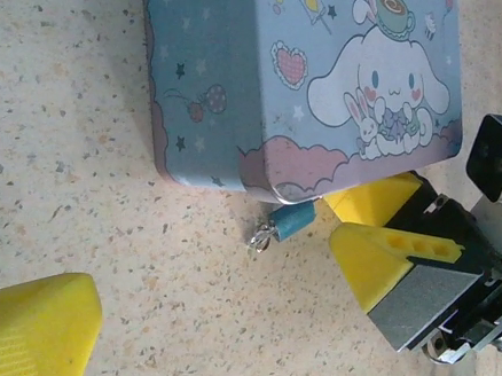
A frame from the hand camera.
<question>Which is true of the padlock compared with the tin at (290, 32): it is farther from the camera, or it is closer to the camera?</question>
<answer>farther</answer>
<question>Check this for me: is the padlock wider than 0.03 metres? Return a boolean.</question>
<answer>false</answer>
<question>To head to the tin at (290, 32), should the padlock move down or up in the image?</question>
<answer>up</answer>
